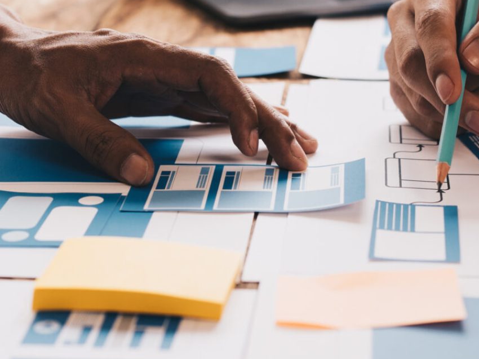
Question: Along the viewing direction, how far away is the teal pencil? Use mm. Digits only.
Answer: 747

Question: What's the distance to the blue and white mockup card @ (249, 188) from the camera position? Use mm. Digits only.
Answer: 694

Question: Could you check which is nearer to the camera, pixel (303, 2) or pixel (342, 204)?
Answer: pixel (342, 204)

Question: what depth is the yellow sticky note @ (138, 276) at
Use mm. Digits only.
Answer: 599

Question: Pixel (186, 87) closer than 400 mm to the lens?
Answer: nope

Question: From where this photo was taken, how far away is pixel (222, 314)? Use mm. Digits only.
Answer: 591

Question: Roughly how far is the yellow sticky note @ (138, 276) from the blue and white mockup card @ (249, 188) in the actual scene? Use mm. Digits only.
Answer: 110

